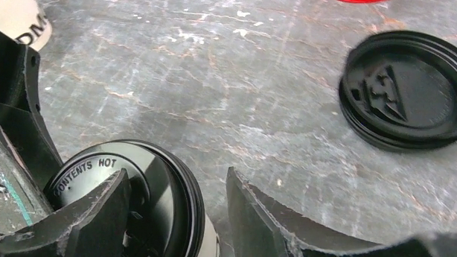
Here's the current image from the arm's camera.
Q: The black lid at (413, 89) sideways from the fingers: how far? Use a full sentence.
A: Laterally, the black lid at (413, 89) lies away from the gripper tips by 172mm right.
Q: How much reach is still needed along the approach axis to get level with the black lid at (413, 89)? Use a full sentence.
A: In the gripper's forward direction, the gap from the tips to the black lid at (413, 89) measures 95mm.
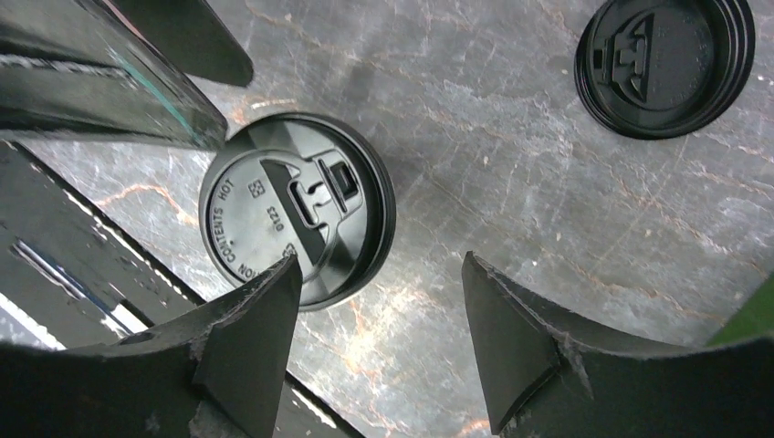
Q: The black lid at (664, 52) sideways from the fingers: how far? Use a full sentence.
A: Laterally, the black lid at (664, 52) lies away from the gripper tips by 165mm right.
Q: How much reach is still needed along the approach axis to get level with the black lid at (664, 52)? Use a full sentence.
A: In the gripper's forward direction, the gap from the tips to the black lid at (664, 52) measures 139mm.
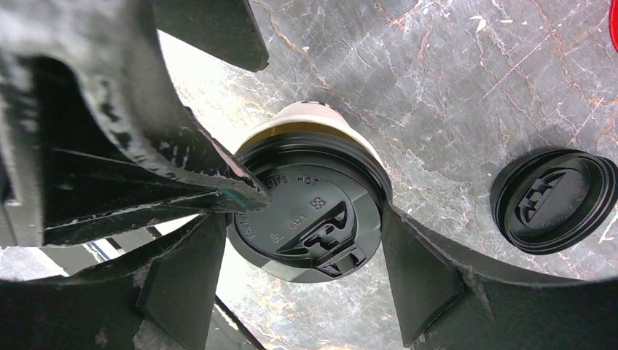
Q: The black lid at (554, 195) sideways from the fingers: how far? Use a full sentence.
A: Laterally, the black lid at (554, 195) lies away from the gripper tips by 207mm right.
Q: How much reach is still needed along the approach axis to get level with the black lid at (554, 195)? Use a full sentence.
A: In the gripper's forward direction, the gap from the tips to the black lid at (554, 195) measures 70mm.
